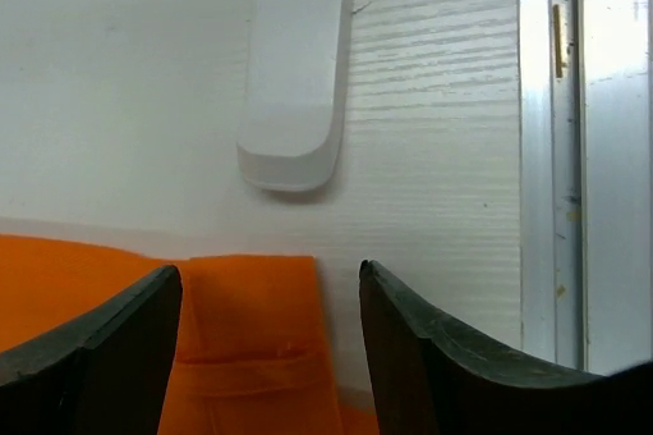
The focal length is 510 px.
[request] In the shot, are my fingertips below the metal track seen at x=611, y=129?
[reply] yes
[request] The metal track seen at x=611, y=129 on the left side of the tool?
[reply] no
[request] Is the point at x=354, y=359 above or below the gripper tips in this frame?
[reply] below
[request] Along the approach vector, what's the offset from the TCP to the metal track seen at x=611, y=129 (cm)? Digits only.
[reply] 3.9
